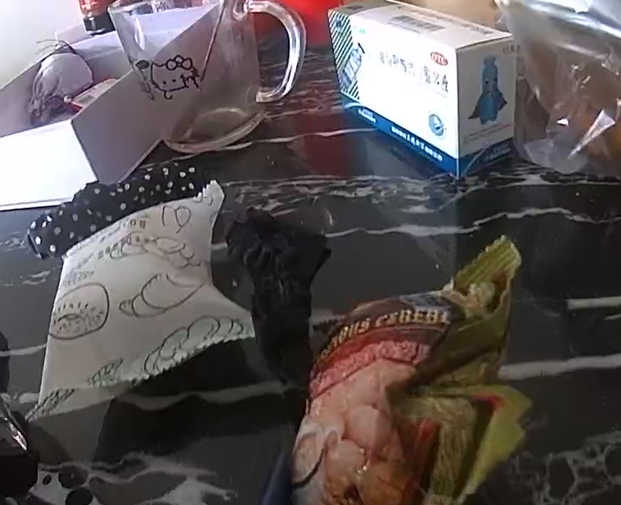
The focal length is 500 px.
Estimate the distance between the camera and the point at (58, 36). 58.7 centimetres
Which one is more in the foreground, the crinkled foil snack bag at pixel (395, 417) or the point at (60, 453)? the crinkled foil snack bag at pixel (395, 417)
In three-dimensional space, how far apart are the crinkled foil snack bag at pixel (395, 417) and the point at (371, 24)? 22.9 centimetres
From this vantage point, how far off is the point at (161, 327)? 16.1 centimetres
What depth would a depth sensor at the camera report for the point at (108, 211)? 22.9 centimetres
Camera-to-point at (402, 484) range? 8.8 centimetres
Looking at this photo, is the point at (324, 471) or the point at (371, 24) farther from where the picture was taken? the point at (371, 24)
